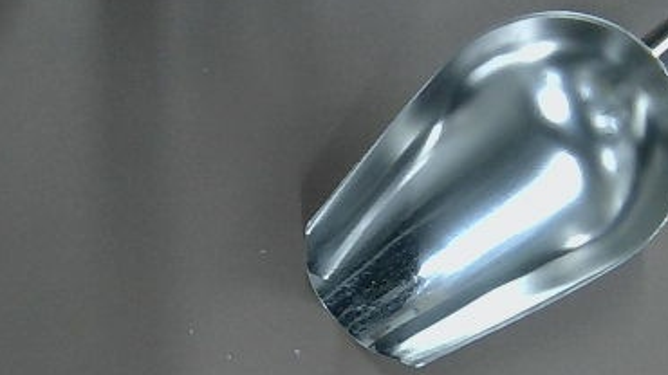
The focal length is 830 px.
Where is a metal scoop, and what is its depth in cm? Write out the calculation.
Pixel: (535, 164)
Endpoints: (542, 12), (660, 225)
Span in the image = √((660 − 542)² + (225 − 12)²) = 244 px
True span ≈ 8.7 cm
Depth = focal length × true span / span in the image = 830 × 8.7 / 244 = 29.6 cm
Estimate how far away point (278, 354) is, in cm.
33.5
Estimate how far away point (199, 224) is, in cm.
33.6
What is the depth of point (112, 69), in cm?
33.8
